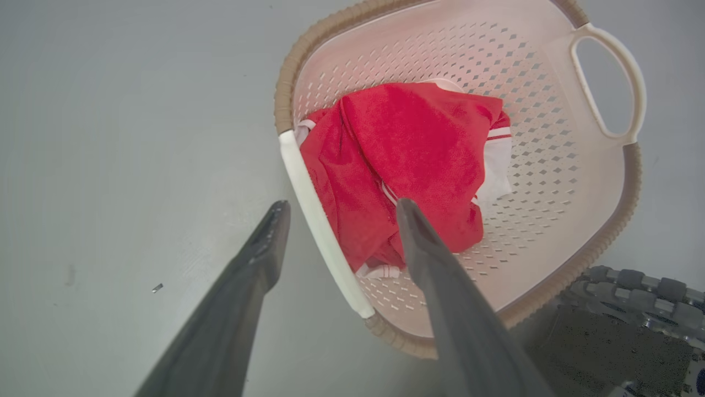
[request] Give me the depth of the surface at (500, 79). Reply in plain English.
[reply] The camera is 0.298 m from the surface at (500, 79).
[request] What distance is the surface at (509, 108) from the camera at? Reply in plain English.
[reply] That's 0.307 m.
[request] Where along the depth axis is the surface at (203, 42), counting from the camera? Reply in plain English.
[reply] It's 0.314 m away.
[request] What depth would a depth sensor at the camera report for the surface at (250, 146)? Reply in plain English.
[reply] The depth is 0.319 m.
